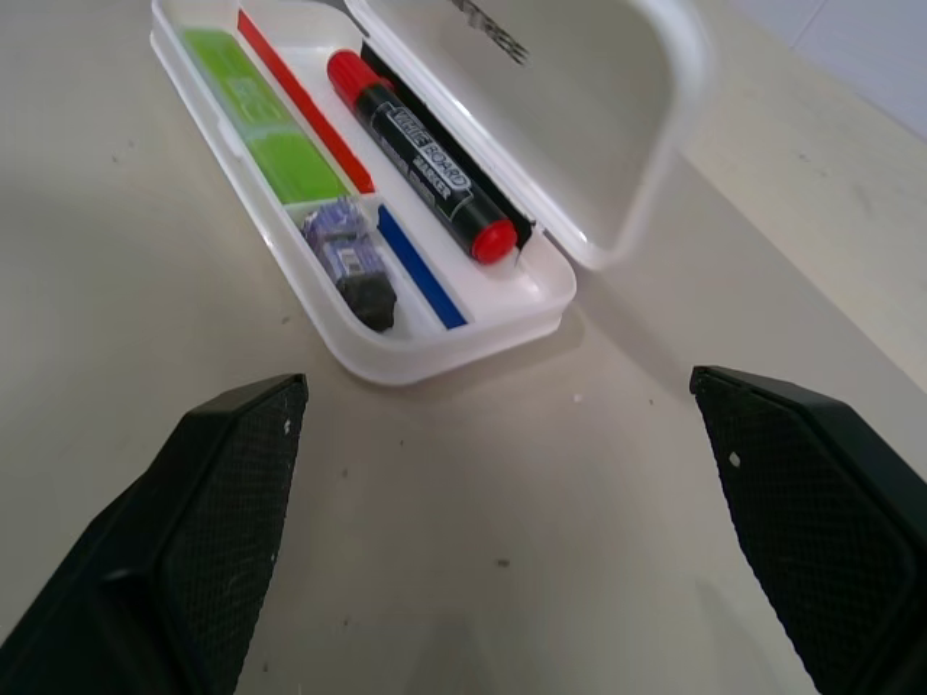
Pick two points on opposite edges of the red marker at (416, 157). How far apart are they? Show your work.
Physical size ≈ 1.8 cm
Edge pixels: (401, 171), (436, 140)
Size in the image = sqrt((436 - 401)^2 + (171 - 140)^2) = 47 px
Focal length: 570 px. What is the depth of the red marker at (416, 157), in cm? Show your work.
Distance = focal length * physical size / size in the image = 570 * 1.8 / 47 = 21.8 cm
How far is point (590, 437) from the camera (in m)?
0.175
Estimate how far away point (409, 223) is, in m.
0.214
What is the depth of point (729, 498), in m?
0.091
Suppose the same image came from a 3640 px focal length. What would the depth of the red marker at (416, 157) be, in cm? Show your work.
Distance = focal length * physical size / size in the image = 3640 * 1.8 / 47 = 139.4 cm
